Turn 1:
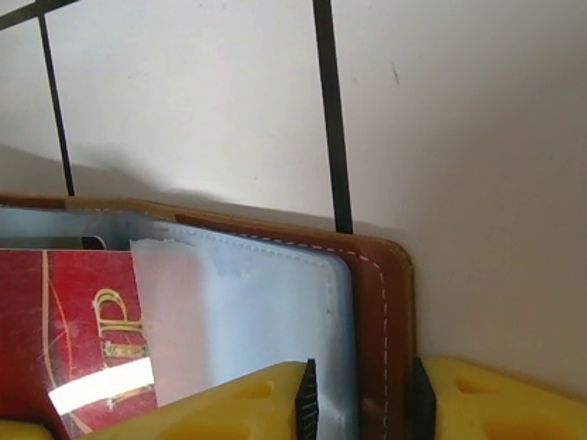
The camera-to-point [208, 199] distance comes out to 4.9 inches.
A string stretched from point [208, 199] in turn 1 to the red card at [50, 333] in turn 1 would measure 1.9 inches.
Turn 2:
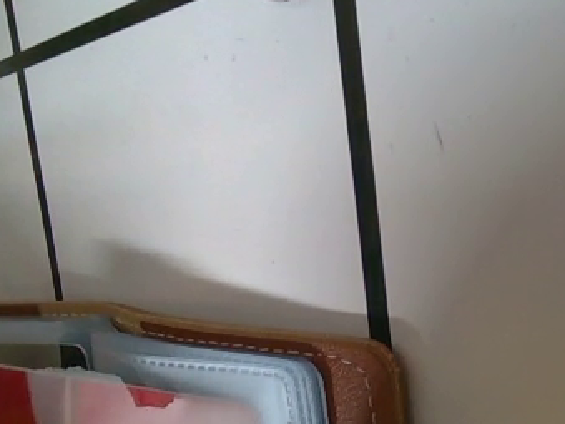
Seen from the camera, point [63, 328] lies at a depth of 5.2 inches.
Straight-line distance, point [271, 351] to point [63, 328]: 2.0 inches.
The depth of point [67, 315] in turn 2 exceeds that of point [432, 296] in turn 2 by 2.0 inches.
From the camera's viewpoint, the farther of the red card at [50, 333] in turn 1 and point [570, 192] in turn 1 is the red card at [50, 333] in turn 1.
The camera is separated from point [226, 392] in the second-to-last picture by 3.2 inches.
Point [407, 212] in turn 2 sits 3.5 inches from the camera.
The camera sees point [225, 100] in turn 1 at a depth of 4.4 inches.
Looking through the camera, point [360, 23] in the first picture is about 3.4 inches away.
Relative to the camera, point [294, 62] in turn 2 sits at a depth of 4.0 inches.
